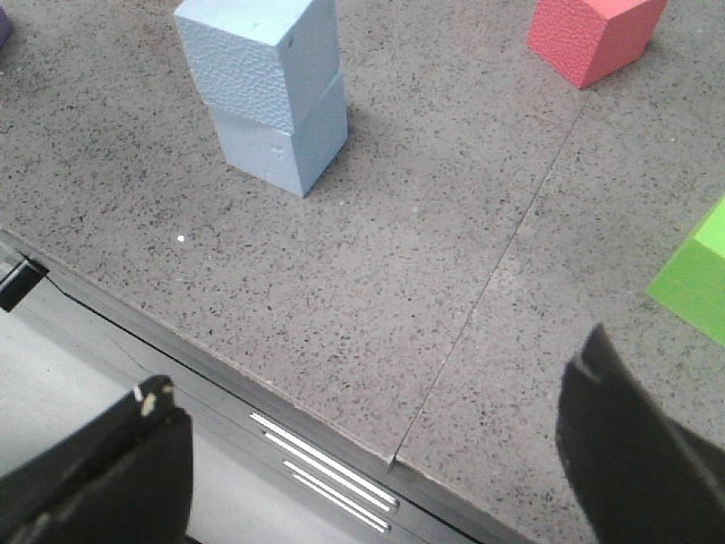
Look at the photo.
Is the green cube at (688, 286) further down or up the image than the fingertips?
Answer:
The green cube at (688, 286) is further up in the image.
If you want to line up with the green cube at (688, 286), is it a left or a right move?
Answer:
Right, no doubt.
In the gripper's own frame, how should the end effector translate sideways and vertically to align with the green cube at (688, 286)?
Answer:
Go 16.8 centimetres right and 4.6 centimetres down.
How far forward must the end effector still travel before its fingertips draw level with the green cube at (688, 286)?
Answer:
Still 17.5 centimetres.
